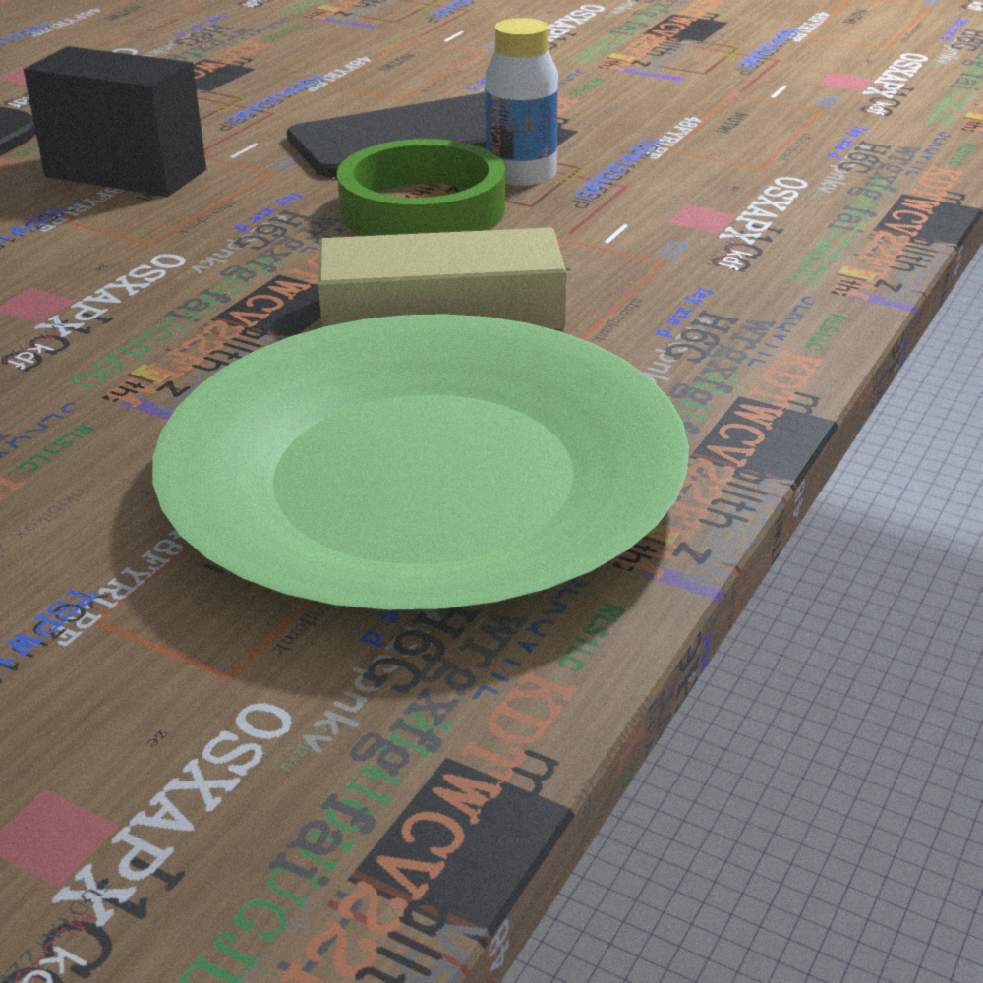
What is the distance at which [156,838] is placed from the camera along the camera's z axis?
0.435m

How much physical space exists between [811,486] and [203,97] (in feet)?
1.820

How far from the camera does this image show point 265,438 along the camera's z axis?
604mm

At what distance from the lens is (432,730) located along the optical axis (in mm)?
471

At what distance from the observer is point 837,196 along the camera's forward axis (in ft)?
2.699

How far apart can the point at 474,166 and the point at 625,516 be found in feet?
1.143

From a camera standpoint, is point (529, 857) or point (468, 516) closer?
point (529, 857)

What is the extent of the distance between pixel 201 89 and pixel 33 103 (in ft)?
0.562

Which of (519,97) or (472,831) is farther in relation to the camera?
(519,97)

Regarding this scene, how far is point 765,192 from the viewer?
828mm

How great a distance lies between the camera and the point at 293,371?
0.636 metres

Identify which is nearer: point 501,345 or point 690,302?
point 501,345

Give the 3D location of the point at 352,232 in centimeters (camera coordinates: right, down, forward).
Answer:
(-7.7, -14.3, 78.9)

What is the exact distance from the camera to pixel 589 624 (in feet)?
1.688

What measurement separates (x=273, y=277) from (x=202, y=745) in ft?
1.115

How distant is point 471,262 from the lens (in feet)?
2.238

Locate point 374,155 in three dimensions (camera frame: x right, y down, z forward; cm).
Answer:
(-6.8, -19.3, 82.0)

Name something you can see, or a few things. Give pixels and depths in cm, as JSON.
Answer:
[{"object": "block", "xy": [444, 276], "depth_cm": 67.2}, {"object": "plate", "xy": [420, 461], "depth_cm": 59.5}]
